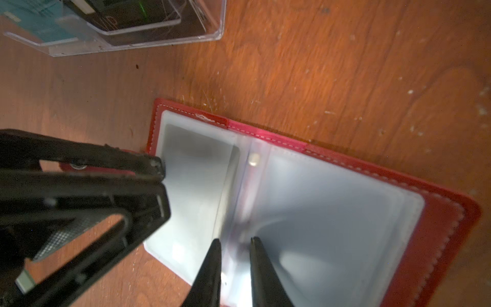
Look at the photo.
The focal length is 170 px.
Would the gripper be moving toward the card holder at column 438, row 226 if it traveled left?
No

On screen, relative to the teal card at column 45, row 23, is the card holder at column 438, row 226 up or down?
Down

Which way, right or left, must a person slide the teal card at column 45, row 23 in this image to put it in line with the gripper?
Right

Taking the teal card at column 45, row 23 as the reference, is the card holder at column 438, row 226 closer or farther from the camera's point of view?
Closer

